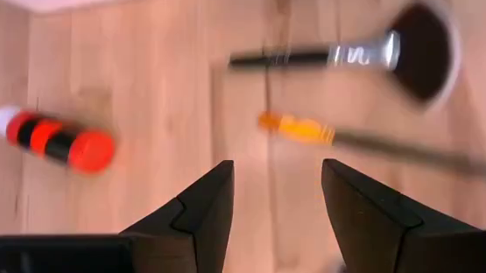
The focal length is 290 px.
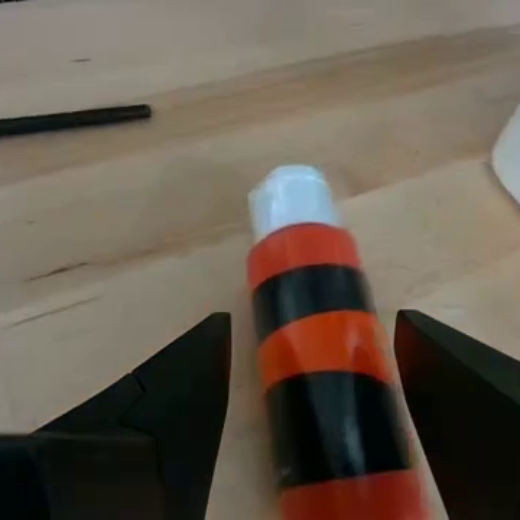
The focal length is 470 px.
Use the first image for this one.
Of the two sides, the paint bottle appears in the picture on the left.
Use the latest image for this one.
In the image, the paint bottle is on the right.
